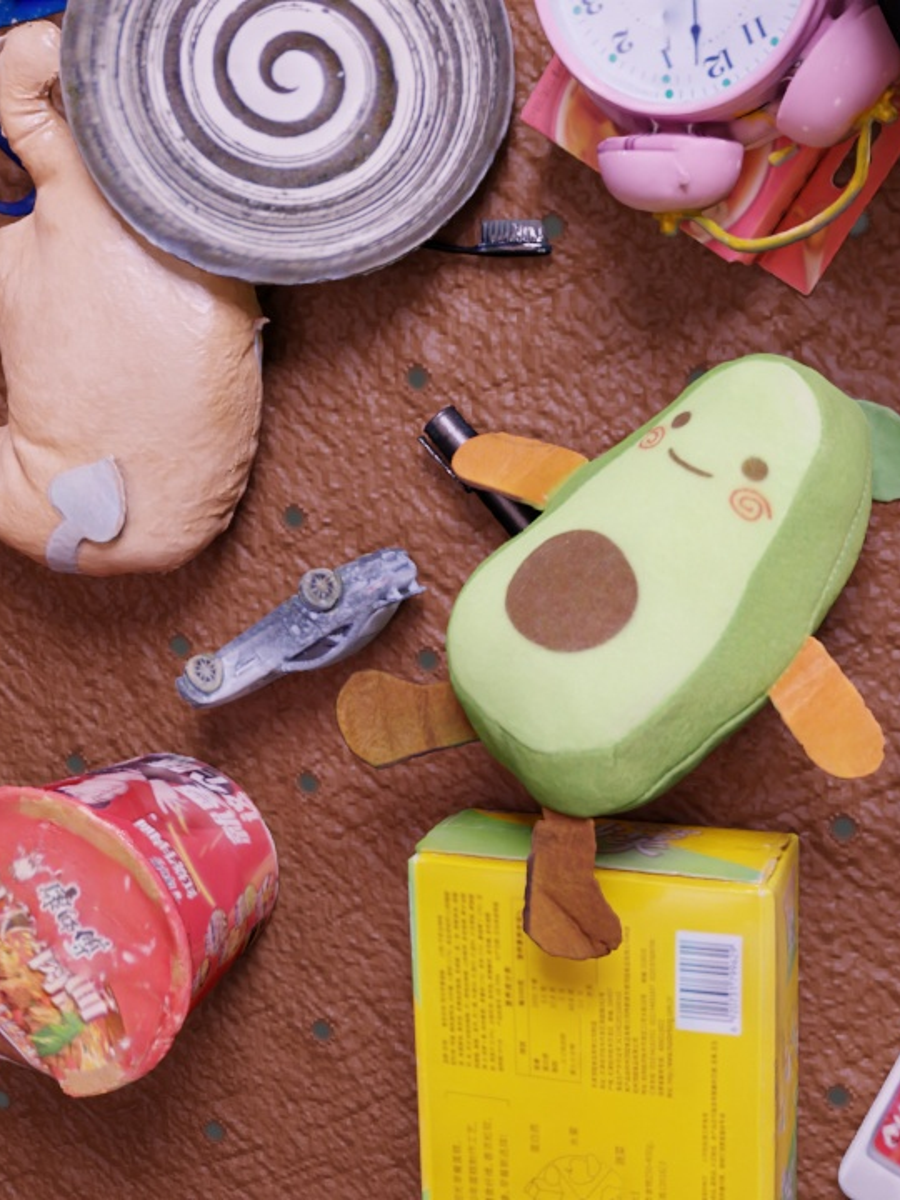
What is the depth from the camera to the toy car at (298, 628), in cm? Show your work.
Opposite edges: (196, 708), (405, 551)
Actual size across the view ~ 11.4 cm
Size in pixels = sqrt((405 - 196)**2 + (708 - 551)**2) = 261 px
Focal length ~ 1530 px
Depth = focal length * actual size / size in pixels = 1530 * 11.4 / 261 = 66.8 cm
